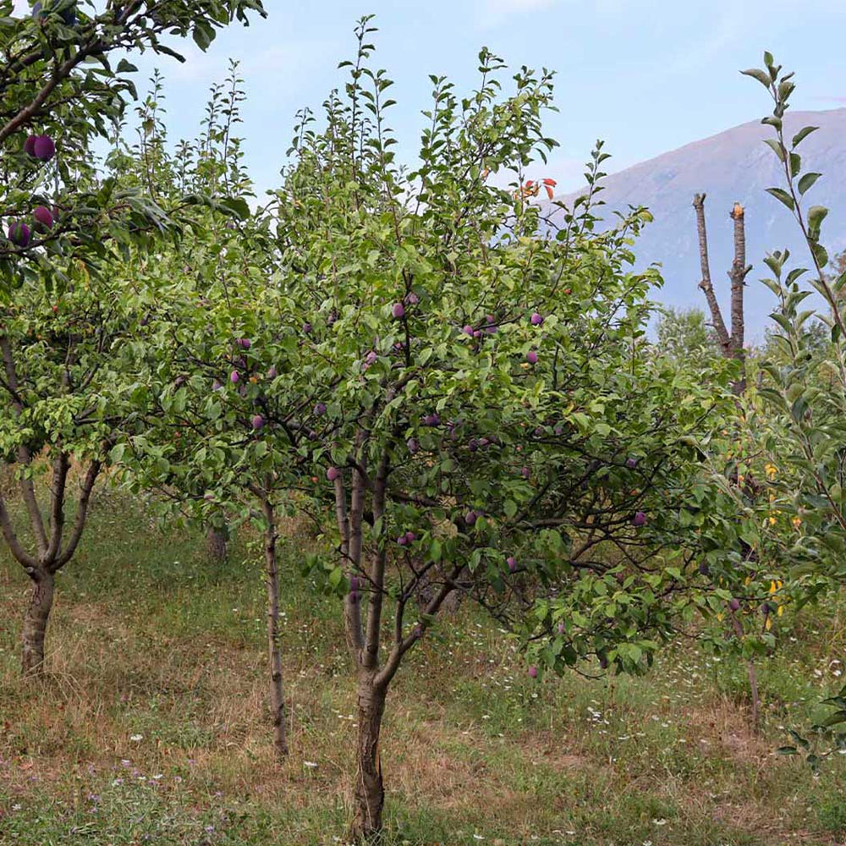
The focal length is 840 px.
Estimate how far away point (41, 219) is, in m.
3.137
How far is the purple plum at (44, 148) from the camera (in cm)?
317.4
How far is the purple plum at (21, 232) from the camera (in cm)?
302.4
